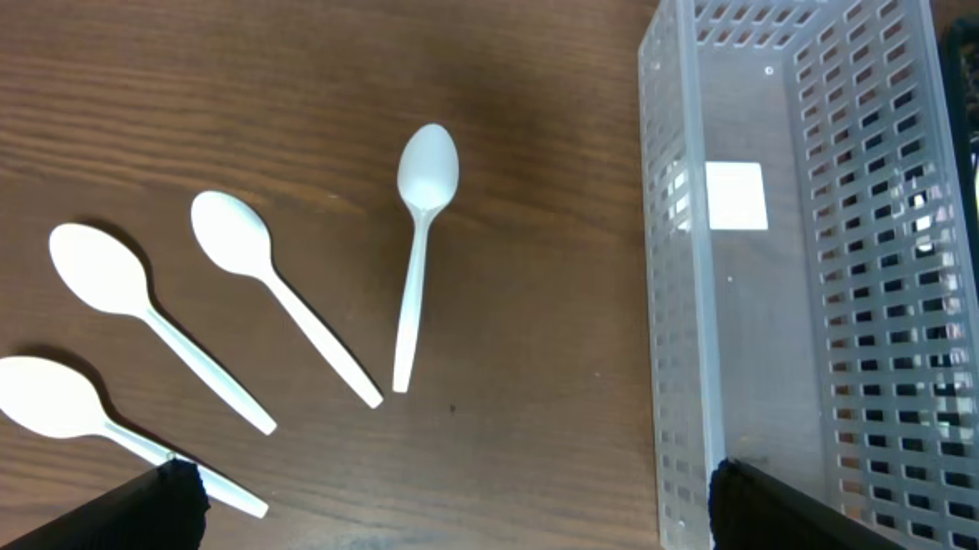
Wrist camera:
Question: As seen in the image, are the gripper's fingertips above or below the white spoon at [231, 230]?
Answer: below

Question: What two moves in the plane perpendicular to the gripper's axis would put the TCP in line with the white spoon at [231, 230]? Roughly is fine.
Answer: 0.13 meters left / 0.03 meters down

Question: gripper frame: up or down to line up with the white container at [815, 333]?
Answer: down

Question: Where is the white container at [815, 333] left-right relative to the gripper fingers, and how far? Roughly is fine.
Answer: 0.23 meters right

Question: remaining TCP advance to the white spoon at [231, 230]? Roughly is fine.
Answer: approx. 0.24 meters

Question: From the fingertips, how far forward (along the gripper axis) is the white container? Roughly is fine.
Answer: approx. 0.22 meters

